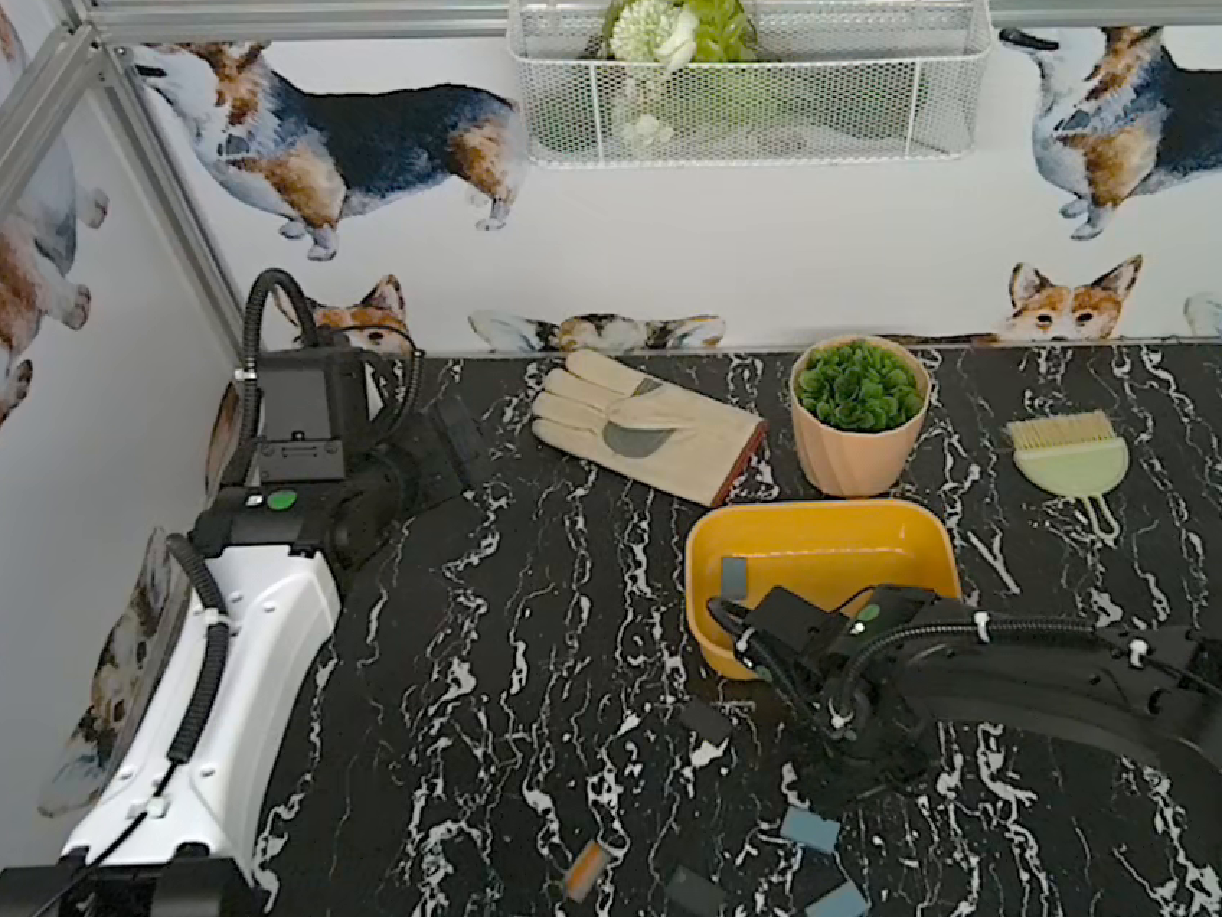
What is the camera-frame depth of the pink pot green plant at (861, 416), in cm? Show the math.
Opposite edges: (861, 338), (861, 495)
Actual span ≈ 15.6 cm
Span in the image = 495 - 338 = 157 px
Focal length ≈ 1080 px
Distance = focal length · actual span / span in the image = 1080 · 15.6 / 157 = 107.3 cm
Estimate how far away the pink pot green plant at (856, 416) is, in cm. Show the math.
Opposite edges: (791, 416), (922, 416)
Actual span ≈ 12.8 cm
Span in the image = 922 - 791 = 131 px
Distance = focal length · actual span / span in the image = 1080 · 12.8 / 131 = 105.5 cm
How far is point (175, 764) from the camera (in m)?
0.460
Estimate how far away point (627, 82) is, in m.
0.886
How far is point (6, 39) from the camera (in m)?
0.854
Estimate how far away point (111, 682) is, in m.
0.987
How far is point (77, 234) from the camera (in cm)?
92.9
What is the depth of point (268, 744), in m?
0.508
